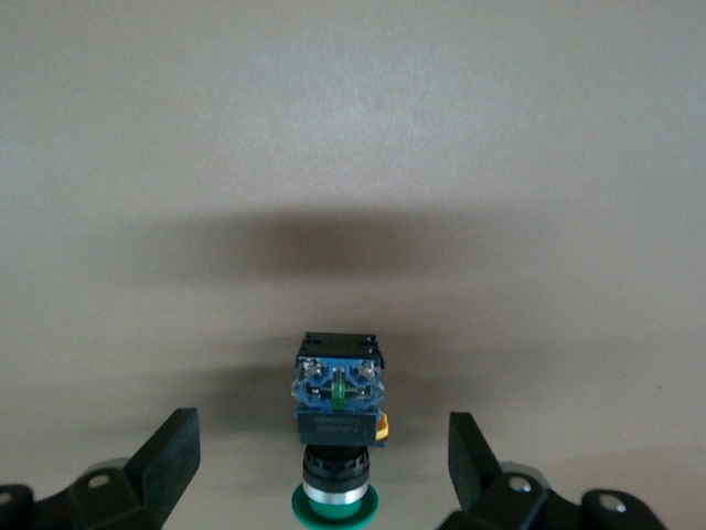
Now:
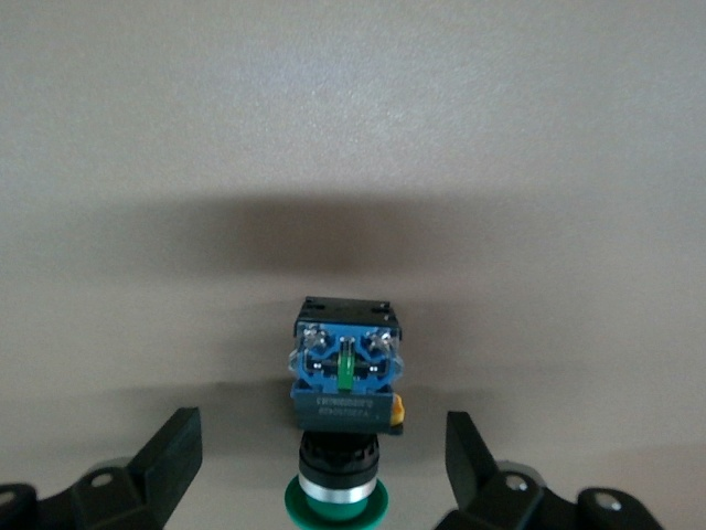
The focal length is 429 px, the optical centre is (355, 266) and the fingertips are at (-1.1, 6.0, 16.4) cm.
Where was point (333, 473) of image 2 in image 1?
[331, 479]
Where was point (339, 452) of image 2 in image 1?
[334, 461]
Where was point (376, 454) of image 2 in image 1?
[366, 463]
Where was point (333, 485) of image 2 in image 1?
[331, 489]
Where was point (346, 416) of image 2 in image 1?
[340, 432]
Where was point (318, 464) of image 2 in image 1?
[318, 472]
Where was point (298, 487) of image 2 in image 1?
[302, 492]
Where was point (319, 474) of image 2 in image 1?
[319, 480]
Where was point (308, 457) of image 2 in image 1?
[309, 466]
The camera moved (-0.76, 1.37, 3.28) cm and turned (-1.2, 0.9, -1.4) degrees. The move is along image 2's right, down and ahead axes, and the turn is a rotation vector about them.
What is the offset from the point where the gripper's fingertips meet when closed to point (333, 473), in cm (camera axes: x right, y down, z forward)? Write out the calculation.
In image 1: (331, 479)
Lens distortion: small
Corrected for the turn = (331, 479) rotated by (1.2, -0.9, 1.4) degrees = (319, 467)
Parallax in x = 319 - 333 = -14 px
Pixels from centre = 319 - 355 = -36 px
Depth = (focal length * move right - pixels from centre * move ahead) / parallax = (429 * (-0.76) - (-36) * 3.28) / (-14) = (-326.04 - (-118.08)) / (-14) = -207.96 / (-14) = 14.9 cm
Right of the camera = (x - centre x) * depth / focal length = (333 - 355) * 14.9 / 429 = -0.8 cm
Down from the camera = (y - centre y) * depth / focal length = (473 - 266) * 14.9 / 429 = 7.2 cm
Offset = (right, down, depth) - fingertips = (-0.8, 7.2, 14.9) - (-1.1, 6.0, 16.4) = (0.3, 1.2, -1.5) cm
Is that point where the fingertips would close? maybe
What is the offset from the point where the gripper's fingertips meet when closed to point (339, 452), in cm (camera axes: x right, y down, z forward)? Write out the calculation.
In image 1: (334, 461)
Lens distortion: small
Corrected for the turn = (334, 461) rotated by (1.2, -0.9, 1.4) degrees = (323, 450)
Parallax in x = 323 - 339 = -16 px
Pixels from centre = 323 - 355 = -32 px
Depth = (focal length * move right - pixels from centre * move ahead) / parallax = (429 * (-0.76) - (-32) * 3.28) / (-16) = (-326.04 - (-104.96)) / (-16) = -221.08 / (-16) = 13.8 cm
Right of the camera = (x - centre x) * depth / focal length = (339 - 355) * 13.8 / 429 = -0.5 cm
Down from the camera = (y - centre y) * depth / focal length = (452 - 266) * 13.8 / 429 = 6.0 cm
Offset = (right, down, depth) - fingertips = (-0.5, 6.0, 13.8) - (-1.1, 6.0, 16.4) = (0.6, 0.0, -2.6) cm
Is that point where the fingertips would close? maybe
